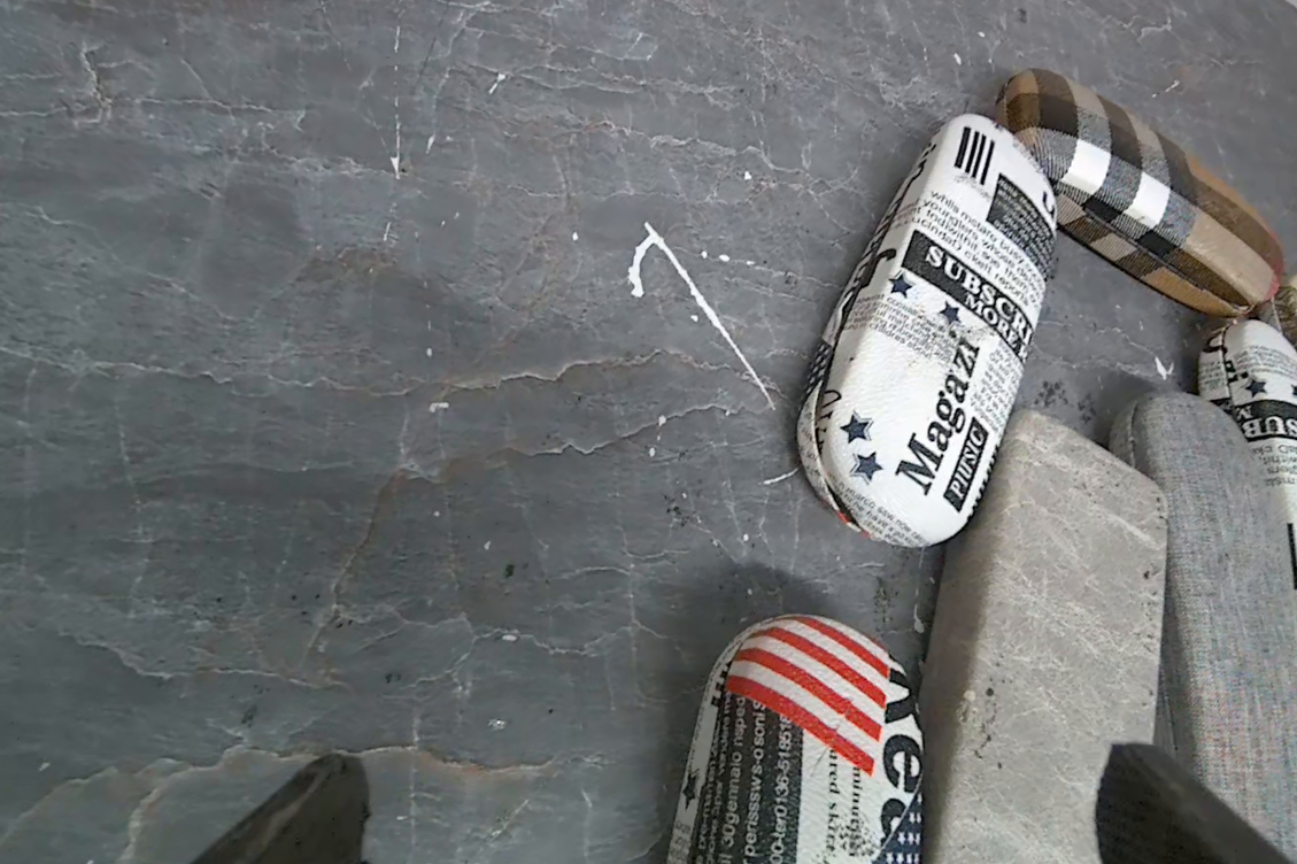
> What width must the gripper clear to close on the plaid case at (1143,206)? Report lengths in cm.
approx. 6 centimetres
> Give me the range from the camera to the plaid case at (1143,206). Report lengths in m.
approx. 0.32 metres
